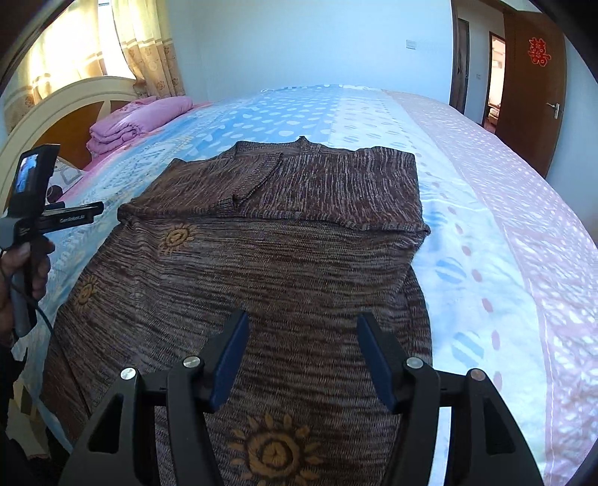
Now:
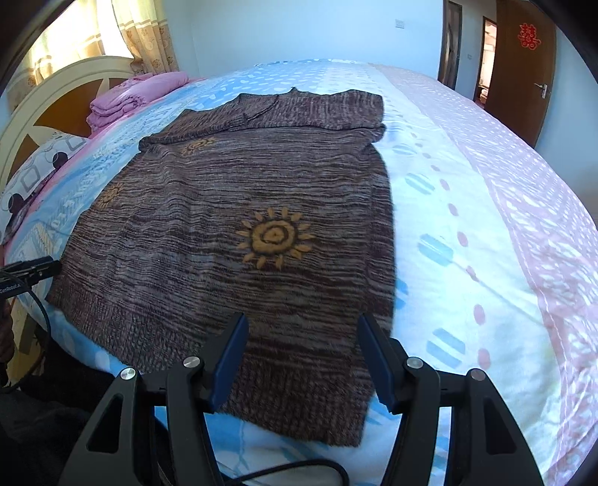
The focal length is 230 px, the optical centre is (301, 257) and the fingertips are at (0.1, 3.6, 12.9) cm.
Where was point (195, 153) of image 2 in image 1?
[172, 258]
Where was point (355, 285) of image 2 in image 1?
out of view
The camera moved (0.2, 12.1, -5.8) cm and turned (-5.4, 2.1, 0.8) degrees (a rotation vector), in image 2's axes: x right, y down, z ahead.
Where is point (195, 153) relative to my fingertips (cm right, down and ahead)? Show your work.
In image 1: (172, 258)
Lens distortion: too large to triangulate
Estimated depth ~ 26.0 cm
Right of the camera ~ -14.1 cm
Down from the camera ~ -13.8 cm
From the fingertips = (right, down, depth) - fingertips = (-14.1, -13.8, 26.0) - (0.1, 3.6, 12.9) = (-14.2, -17.4, 13.1) cm
If I closed now, would that point be between the fingertips? no
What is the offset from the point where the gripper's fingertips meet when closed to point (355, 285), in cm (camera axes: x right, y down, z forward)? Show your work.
In image 1: out of view, so can't triangulate
Estimated depth ~ 14.4 cm
Right of the camera = (x - centre x) * depth / focal length = (355 - 301) * 14.4 / 230 = 3.4 cm
Down from the camera = (y - centre y) * depth / focal length = (285 - 257) * 14.4 / 230 = 1.8 cm
From the fingertips = (right, down, depth) - fingertips = (3.4, 1.8, 14.4) - (0.1, 3.6, 12.9) = (3.3, -1.8, 1.5) cm
If I closed now, would that point be between the fingertips? no
